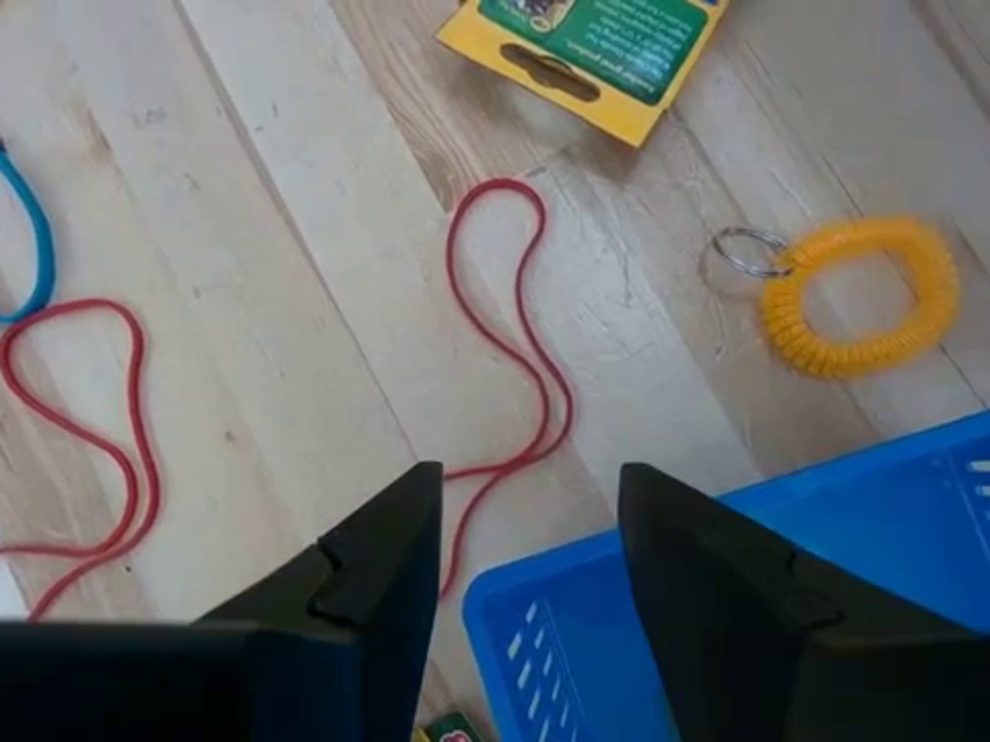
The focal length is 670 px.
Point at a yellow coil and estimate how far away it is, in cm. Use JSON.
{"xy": [896, 235], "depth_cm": 19.6}
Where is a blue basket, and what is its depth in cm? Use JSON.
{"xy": [970, 514], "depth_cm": 19.0}
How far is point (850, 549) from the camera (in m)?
0.19
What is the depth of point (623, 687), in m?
0.19
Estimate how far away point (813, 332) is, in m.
0.20
